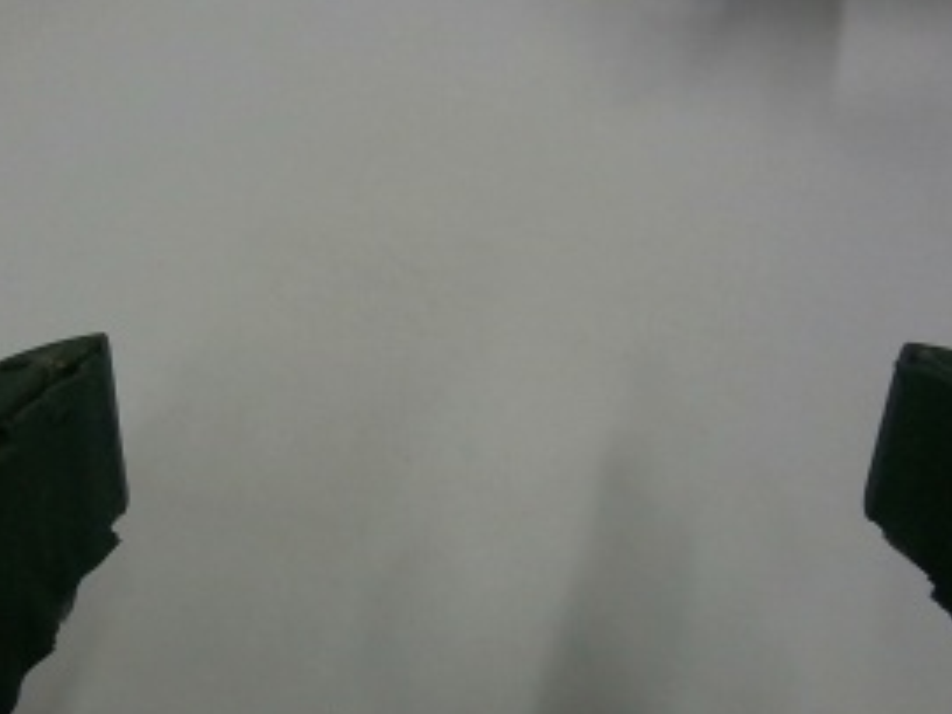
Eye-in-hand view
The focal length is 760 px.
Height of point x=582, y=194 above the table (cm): 0.0
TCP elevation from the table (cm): 5.1
